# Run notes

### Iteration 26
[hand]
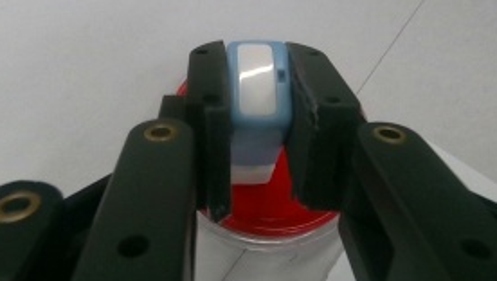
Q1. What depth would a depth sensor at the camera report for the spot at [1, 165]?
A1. 14.2 cm


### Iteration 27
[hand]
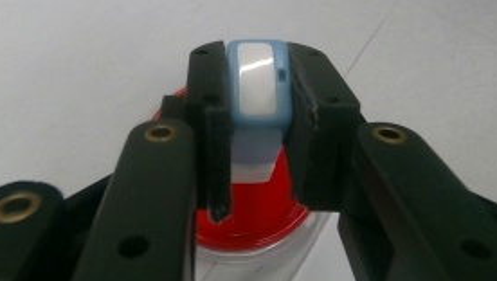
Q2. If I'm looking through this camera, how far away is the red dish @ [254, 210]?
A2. 15.2 cm

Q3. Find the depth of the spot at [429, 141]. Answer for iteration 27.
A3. 18.8 cm

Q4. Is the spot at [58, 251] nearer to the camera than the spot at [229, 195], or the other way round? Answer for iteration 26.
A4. The spot at [58, 251]


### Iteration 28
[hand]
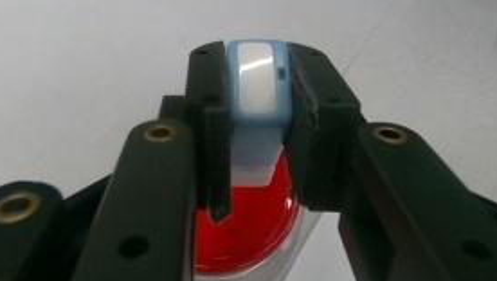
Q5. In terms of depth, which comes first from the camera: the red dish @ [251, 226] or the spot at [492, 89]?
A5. The red dish @ [251, 226]

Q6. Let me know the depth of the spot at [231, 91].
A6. 10.0 cm

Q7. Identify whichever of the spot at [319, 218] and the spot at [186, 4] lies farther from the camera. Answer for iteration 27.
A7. The spot at [186, 4]

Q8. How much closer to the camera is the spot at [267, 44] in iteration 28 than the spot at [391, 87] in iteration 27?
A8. 9.3 cm


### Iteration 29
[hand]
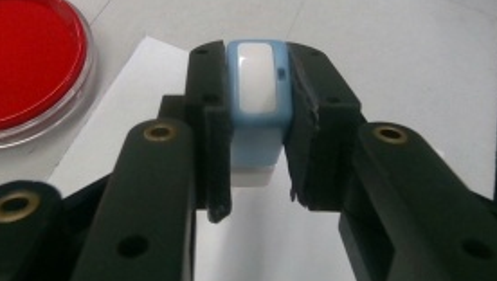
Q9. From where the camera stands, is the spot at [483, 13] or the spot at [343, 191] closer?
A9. The spot at [343, 191]

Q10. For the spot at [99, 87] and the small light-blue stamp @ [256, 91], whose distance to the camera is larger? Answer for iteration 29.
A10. The spot at [99, 87]

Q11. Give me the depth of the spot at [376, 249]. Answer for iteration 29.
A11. 8.0 cm


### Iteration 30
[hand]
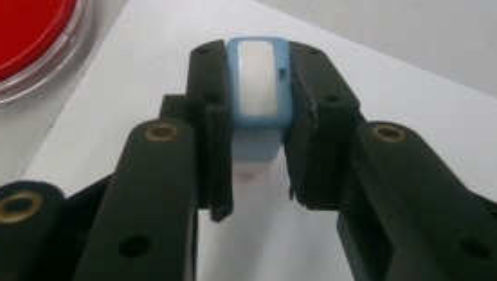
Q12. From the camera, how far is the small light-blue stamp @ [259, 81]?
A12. 10.2 cm

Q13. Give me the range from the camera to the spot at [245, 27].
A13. 14.4 cm

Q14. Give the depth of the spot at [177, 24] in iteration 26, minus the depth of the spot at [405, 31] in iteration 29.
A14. -3.3 cm

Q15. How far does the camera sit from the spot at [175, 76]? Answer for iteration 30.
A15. 13.7 cm

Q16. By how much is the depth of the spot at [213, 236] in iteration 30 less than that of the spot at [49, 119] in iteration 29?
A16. 2.8 cm

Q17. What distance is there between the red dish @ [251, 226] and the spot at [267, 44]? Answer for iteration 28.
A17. 8.2 cm

